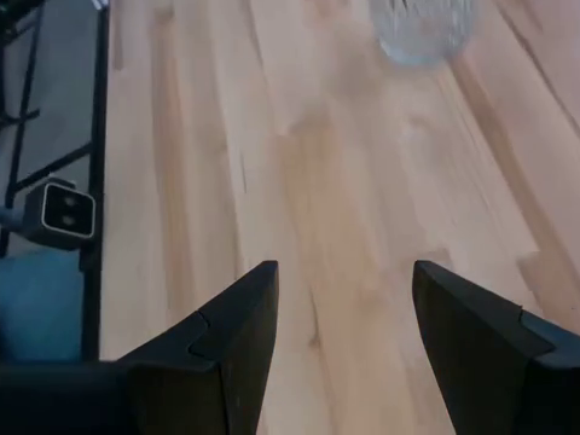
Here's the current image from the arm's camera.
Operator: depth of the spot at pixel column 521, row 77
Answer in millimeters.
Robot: The camera is 227 mm from the spot at pixel column 521, row 77.
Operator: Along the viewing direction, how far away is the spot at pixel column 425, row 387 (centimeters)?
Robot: It's about 20.0 cm away.
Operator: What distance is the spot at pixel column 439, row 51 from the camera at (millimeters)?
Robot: The spot at pixel column 439, row 51 sits about 261 mm away.
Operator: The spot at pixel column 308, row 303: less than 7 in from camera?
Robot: Nope
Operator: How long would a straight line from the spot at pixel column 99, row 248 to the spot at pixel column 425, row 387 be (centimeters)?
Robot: About 29.0 cm apart.
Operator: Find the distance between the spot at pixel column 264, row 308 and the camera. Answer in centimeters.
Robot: It's about 8.4 cm away.
